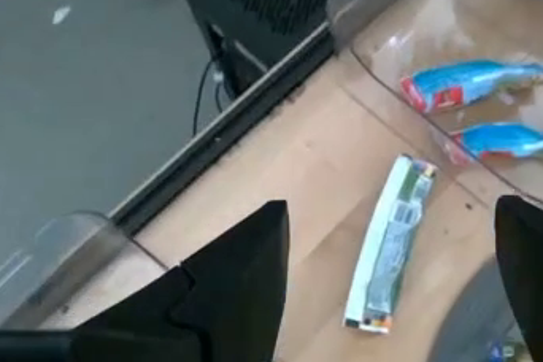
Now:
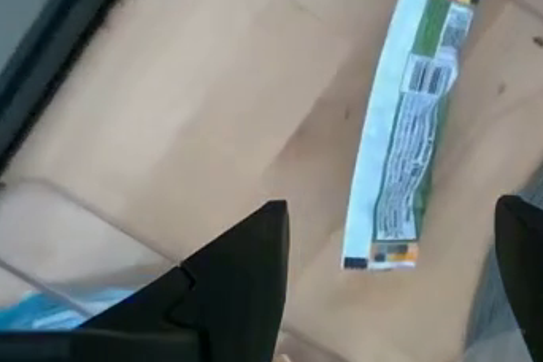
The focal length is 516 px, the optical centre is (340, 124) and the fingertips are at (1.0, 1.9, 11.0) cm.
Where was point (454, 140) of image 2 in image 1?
[418, 257]
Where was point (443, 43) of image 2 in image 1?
[415, 195]
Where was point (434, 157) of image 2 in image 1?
[405, 265]
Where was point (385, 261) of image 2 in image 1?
[370, 325]
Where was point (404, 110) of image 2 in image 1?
[389, 231]
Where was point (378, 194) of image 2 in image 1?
[370, 280]
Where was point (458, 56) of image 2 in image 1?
[422, 204]
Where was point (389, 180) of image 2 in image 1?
[378, 272]
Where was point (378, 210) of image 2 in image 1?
[369, 290]
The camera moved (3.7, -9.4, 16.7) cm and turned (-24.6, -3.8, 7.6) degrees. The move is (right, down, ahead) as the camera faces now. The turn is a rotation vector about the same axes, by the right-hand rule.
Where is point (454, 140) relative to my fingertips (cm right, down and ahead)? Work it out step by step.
Same point in image 1: (418, 257)
Lens distortion: small
Corrected for the turn = (418, 257) rotated by (24.6, 3.8, -7.6) degrees = (455, 19)
Shift in y = 19 - 140 = -121 px
Pixels from centre = 19 - 124 = -105 px
Depth = (focal length × move down - pixels from centre × move ahead) / shift = (516 × (-9.4) - (-105) × 16.7) / (-121) = (-4850.4 - (-1753.5)) / (-121) = -3096.9 / (-121) = 25.6 cm
Right of the camera = (x - centre x) × depth / focal length = (454 - 340) × 25.6 / 516 = 5.7 cm
Down from the camera = (y - centre y) × depth / focal length = (140 - 124) × 25.6 / 516 = 0.8 cm
Offset = (right, down, depth) - fingertips = (5.7, 0.8, 25.6) - (1.0, 1.9, 11.0) = (4.7, -1.1, 14.6) cm
If I closed now, would that point be between the fingertips? no
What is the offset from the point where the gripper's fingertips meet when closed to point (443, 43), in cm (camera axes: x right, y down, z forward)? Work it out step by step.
Same point in image 1: (415, 195)
Lens distortion: small
Corrected for the turn = (415, 195) rotated by (24.6, 3.8, -7.6) degrees = (448, -45)
Shift in y = -45 - 43 = -88 px
Pixels from centre = -45 - 124 = -169 px
Depth = (focal length × move down - pixels from centre × move ahead) / shift = (516 × (-9.4) - (-169) × 16.7) / (-88) = (-4850.4 - (-2822.3)) / (-88) = -2028.1 / (-88) = 23.0 cm
Right of the camera = (x - centre x) × depth / focal length = (443 - 340) × 23.0 / 516 = 4.6 cm
Down from the camera = (y - centre y) × depth / focal length = (43 - 124) × 23.0 / 516 = -3.6 cm
Offset = (right, down, depth) - fingertips = (4.6, -3.6, 23.0) - (1.0, 1.9, 11.0) = (3.6, -5.5, 12.0) cm
If I closed now, would that point be between the fingertips? no
